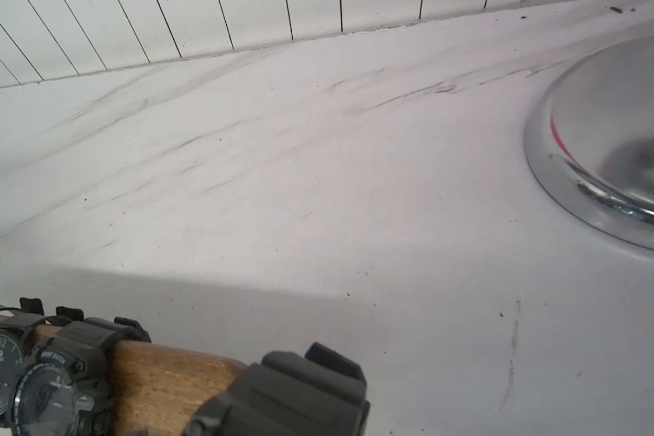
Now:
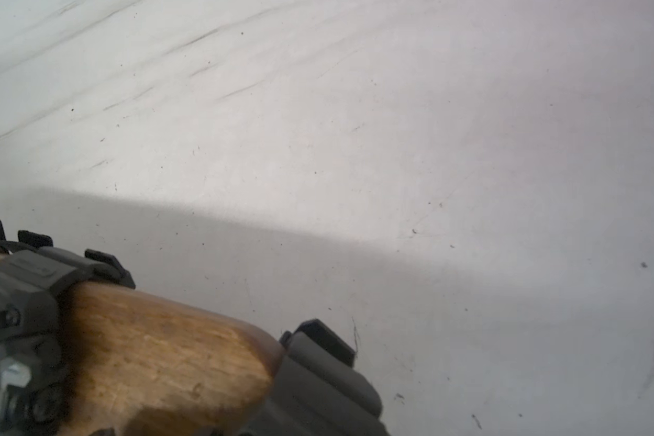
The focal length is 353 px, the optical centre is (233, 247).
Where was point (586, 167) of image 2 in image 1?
[463, 244]
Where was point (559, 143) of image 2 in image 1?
[446, 226]
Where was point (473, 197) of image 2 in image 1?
[388, 267]
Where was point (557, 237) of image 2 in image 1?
[445, 295]
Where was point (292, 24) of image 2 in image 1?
[258, 133]
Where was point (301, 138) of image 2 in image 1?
[265, 223]
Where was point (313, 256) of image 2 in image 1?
[275, 315]
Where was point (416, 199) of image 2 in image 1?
[349, 269]
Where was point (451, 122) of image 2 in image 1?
[372, 210]
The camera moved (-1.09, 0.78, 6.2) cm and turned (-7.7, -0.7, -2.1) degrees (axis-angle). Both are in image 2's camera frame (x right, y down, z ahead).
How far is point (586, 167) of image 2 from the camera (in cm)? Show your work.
In image 1: (463, 244)
Lens distortion: small
Without the rotation = (463, 244) rotated by (7.7, 0.7, 2.1) degrees = (472, 205)
Shift in x = 472 - 586 = -114 px
Pixels from centre = 472 - 233 = 239 px
Depth = (focal length × move right - pixels from centre × move ahead) / shift = (353 × (-1.09) - 239 × 6.2) / (-114) = (-384.77 - 1481.8) / (-114) = -1866.57 / (-114) = 16.4 cm
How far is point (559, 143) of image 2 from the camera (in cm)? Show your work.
In image 1: (446, 226)
Lens distortion: small
Without the rotation = (446, 226) rotated by (7.7, 0.7, 2.1) degrees = (457, 186)
Shift in x = 457 - 559 = -102 px
Pixels from centre = 457 - 233 = 224 px
Depth = (focal length × move right - pixels from centre × move ahead) / shift = (353 × (-1.09) - 224 × 6.2) / (-102) = (-384.77 - 1388.8) / (-102) = -1773.57 / (-102) = 17.4 cm
